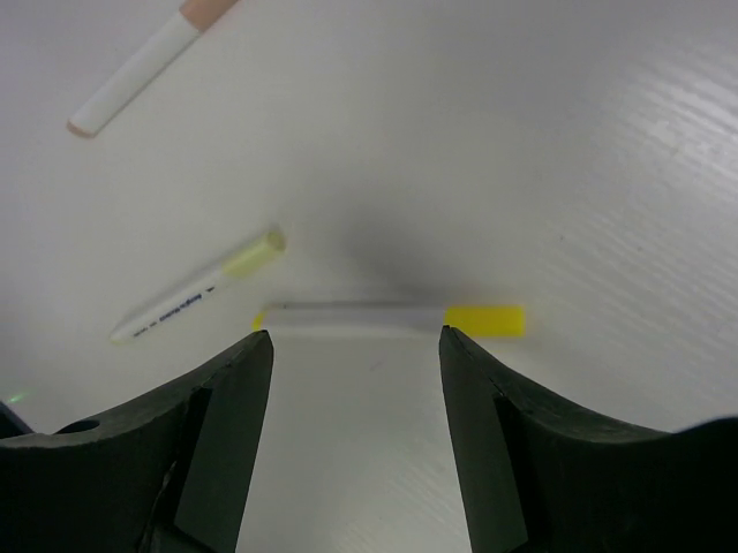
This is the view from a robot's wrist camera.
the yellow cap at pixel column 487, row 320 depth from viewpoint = 7.1 inches
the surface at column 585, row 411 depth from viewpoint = 3.2 inches
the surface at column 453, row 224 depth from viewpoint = 7.3 inches
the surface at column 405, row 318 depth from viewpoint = 7.7 inches
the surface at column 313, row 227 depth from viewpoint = 8.1 inches
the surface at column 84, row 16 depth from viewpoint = 9.1 inches
